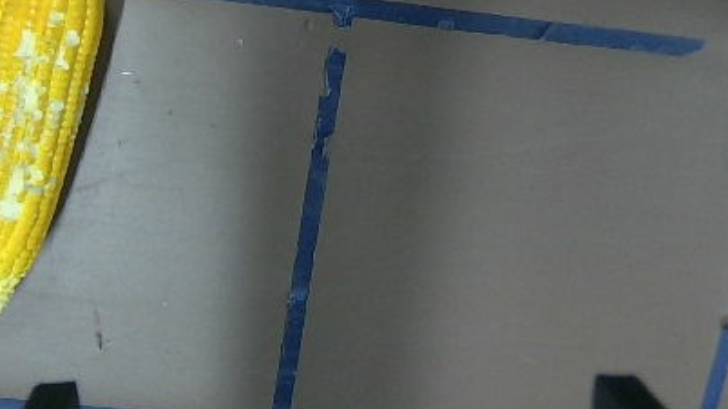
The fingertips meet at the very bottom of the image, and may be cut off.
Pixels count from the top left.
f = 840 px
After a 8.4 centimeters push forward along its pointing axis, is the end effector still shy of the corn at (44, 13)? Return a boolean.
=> True
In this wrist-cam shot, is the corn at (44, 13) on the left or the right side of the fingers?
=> Left
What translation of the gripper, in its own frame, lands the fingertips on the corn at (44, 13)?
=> Left: 10.8 centimeters / up: 7.0 centimeters / forward: 20.7 centimeters
